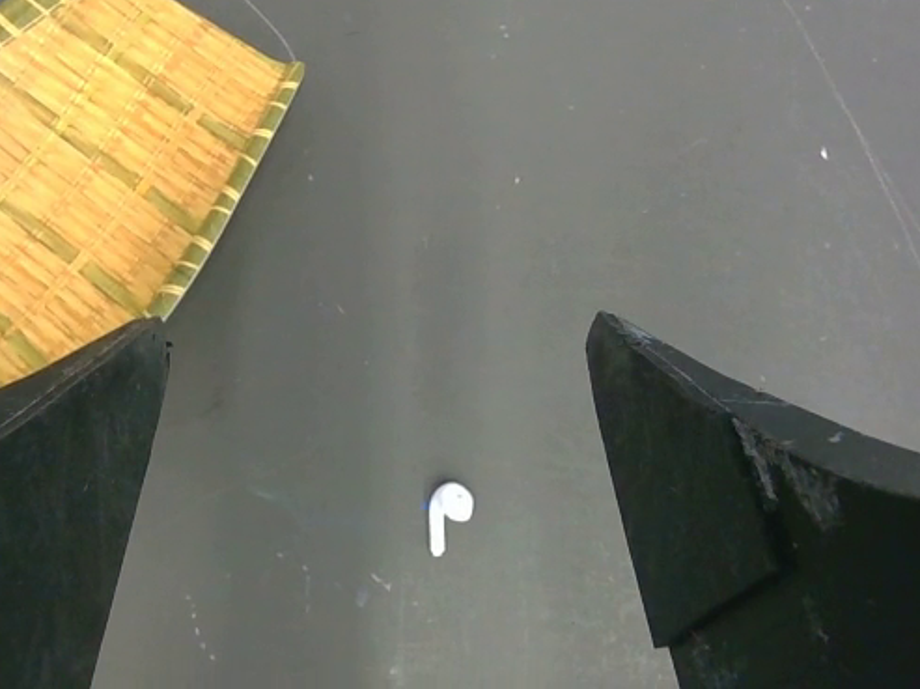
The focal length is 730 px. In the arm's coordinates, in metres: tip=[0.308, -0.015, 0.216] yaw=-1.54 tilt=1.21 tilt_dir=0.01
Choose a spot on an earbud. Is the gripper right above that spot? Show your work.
Earbud: pixel (454, 503)
Spot straight below the gripper: (354, 424)
Offset right in the image ≈ 0.045 m
Offset up in the image ≈ -0.033 m
Image right, in the arm's axes = (cos(yaw), sin(yaw)) = (cos(-1.54), sin(-1.54)) = (0.031, -1.000)
Image up, in the arm's axes = (-sin(yaw), cos(yaw)) = (1.000, 0.031)
Move = offset right × image right + offset up × image up = 0.045 × (0.031, -1.000) + (-0.033) × (1.000, 0.031) = (-0.032, -0.046) m
Target = tip + move = (0.308, -0.015) + (-0.032, -0.046) = (0.276, -0.061) m
Length of the move = √((-0.032)² + (-0.046)²) = 0.056 m
Lined up (within 0.02 m)? 0.056 ≥ 0.02, so no
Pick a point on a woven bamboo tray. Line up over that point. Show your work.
Woven bamboo tray: pixel (34, 198)
Spot straight below the gripper: (354, 424)
Offset right in the image ≈ -0.156 m
Offset up in the image ≈ 0.103 m
Image right, in the arm's axes = (cos(yaw), sin(yaw)) = (cos(-1.54), sin(-1.54)) = (0.031, -1.000)
Image up, in the arm's axes = (-sin(yaw), cos(yaw)) = (1.000, 0.031)
Move = offset right × image right + offset up × image up = -0.156 × (0.031, -1.000) + 0.103 × (1.000, 0.031) = (0.098, 0.159) m
Target = tip + move = (0.308, -0.015) + (0.098, 0.159) = (0.406, 0.144) m
Length of the move = √(0.098² + 0.159²) = 0.187 m
Lined up before moving (within 0.02 m)? 0.187 ≥ 0.02, so no
